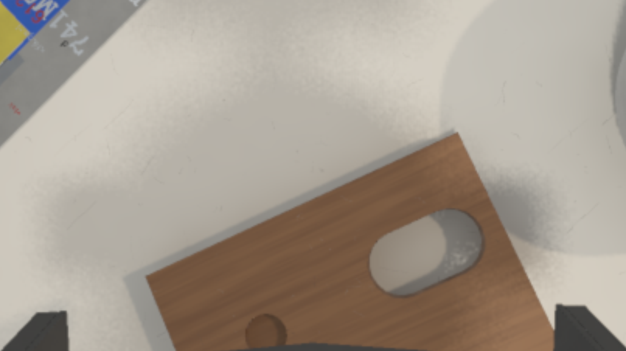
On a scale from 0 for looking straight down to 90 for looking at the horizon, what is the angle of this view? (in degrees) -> 8°.
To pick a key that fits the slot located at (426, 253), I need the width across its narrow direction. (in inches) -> 1 inch.
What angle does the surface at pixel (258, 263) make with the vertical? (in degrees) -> 90°.
